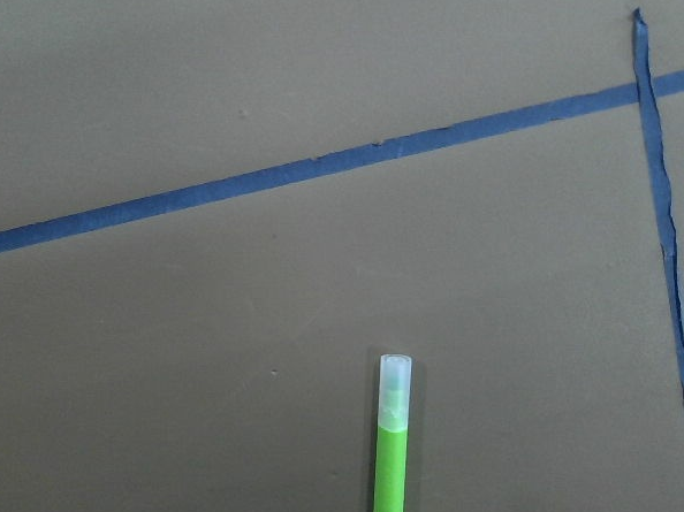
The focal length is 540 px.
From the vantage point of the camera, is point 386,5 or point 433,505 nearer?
point 386,5

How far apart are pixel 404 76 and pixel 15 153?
0.637 feet

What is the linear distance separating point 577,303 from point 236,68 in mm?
210

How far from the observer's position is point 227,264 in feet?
0.886

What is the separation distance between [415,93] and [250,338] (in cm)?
14.9

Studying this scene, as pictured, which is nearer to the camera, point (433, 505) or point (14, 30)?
point (14, 30)

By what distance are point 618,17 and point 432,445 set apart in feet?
0.775

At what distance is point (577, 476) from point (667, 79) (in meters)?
0.212

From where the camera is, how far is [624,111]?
0.269m

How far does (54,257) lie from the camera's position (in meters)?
0.266

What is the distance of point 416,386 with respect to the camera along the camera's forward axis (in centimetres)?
28.2

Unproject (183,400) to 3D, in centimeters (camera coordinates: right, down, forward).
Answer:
(-8.2, 7.5, 27.8)

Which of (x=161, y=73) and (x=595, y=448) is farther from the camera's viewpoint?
(x=595, y=448)

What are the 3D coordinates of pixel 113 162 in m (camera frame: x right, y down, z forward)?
(-0.112, -0.046, 0.262)

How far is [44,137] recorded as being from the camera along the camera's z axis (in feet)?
0.849

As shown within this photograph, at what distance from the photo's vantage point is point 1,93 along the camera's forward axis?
0.839 ft

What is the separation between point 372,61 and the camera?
261 mm

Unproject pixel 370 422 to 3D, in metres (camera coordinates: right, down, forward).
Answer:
(0.015, 0.088, 0.284)

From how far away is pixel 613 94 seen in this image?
0.267 metres

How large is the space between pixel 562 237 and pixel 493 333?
60mm

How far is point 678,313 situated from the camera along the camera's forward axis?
0.283 meters
